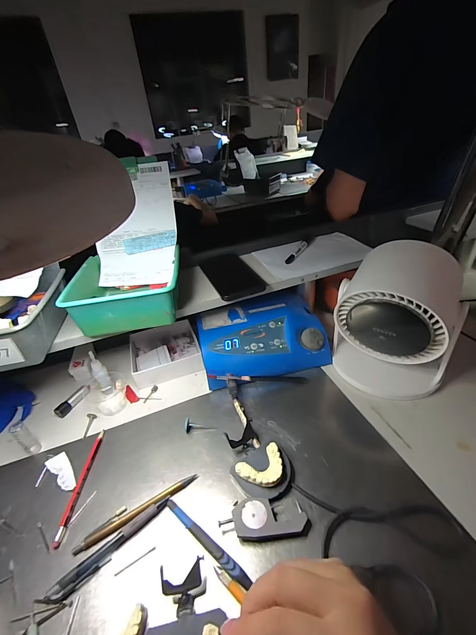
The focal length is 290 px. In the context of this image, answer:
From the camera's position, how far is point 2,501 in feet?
1.184

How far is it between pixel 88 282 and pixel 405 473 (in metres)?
0.535

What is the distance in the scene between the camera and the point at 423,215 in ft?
2.308

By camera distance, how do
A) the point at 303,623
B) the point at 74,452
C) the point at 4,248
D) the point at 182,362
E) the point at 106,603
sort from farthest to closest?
the point at 182,362
the point at 74,452
the point at 106,603
the point at 303,623
the point at 4,248

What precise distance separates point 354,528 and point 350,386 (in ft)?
0.692

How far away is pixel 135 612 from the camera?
0.262 m

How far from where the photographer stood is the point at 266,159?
2.059m

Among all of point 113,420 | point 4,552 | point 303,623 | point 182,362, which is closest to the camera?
point 303,623

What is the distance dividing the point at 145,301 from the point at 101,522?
27.2 cm

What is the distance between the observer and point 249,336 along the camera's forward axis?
501mm

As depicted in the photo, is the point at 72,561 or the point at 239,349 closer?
the point at 72,561

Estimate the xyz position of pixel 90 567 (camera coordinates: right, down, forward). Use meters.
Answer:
(-0.151, 0.257, 0.298)

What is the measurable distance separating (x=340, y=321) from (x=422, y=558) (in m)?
0.295

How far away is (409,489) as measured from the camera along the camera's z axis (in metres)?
0.344

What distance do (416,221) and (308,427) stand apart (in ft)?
1.946

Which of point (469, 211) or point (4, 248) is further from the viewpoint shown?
point (469, 211)

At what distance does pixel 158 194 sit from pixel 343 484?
519 millimetres

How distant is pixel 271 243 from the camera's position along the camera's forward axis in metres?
0.634

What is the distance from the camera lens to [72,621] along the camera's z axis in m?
0.270

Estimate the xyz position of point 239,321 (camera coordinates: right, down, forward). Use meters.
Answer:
(0.002, 0.007, 0.526)

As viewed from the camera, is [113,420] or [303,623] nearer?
[303,623]

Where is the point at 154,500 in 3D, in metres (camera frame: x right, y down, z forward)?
(-0.100, 0.219, 0.346)

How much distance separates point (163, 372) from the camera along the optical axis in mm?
529
